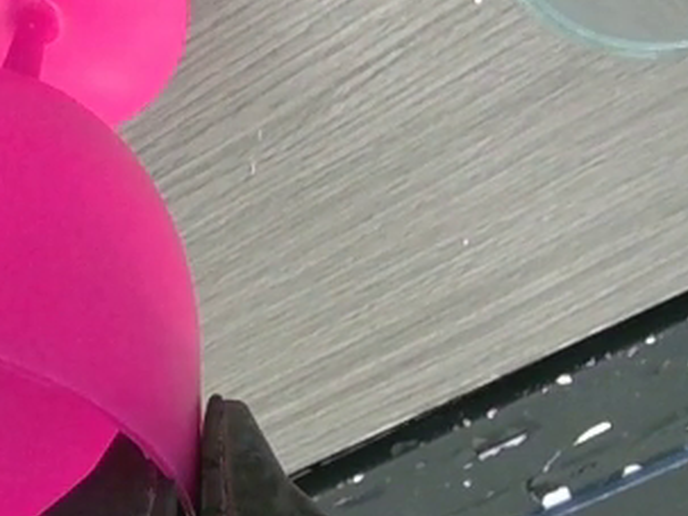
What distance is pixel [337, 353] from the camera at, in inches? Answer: 13.1 in
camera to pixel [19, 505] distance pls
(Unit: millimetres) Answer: 152 mm
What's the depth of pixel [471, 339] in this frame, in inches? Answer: 13.3 in
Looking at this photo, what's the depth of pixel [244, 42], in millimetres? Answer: 268 mm
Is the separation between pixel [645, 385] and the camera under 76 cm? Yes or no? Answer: yes
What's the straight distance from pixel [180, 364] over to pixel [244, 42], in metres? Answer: 0.164 m
